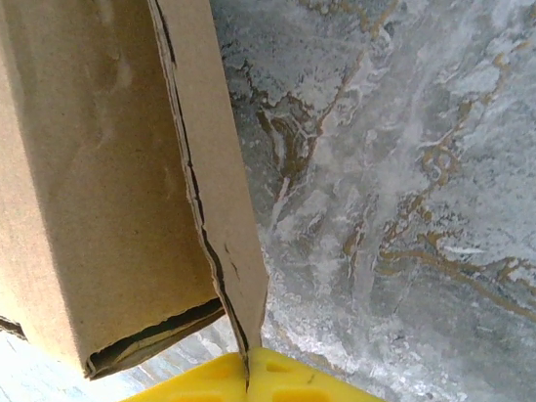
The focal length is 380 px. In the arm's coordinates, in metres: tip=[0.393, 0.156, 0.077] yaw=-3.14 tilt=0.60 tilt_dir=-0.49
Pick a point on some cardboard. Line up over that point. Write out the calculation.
Cardboard: at (81, 114)
Where the gripper would land: (328, 293)
Gap right in the image: about -0.028 m
Gap up in the image: about 0.061 m
Image right, in the arm's axes = (cos(yaw), sin(yaw)) = (cos(-3.14), sin(-3.14)) = (-1.000, -0.002)
Image up, in the arm's axes = (-sin(yaw), cos(yaw)) = (0.002, -1.000)
Move = gap right * image right + gap up * image up = -0.028 * (-1.000, -0.002) + 0.061 * (0.002, -1.000) = (0.028, -0.061) m
Target = tip + move = (0.393, 0.156) + (0.028, -0.061) = (0.421, 0.095) m
Length of the move = sqrt(0.028^2 + (-0.061)^2) = 0.067 m
Lined up before moving (within 0.02 m)? 0.067 >= 0.02, so no
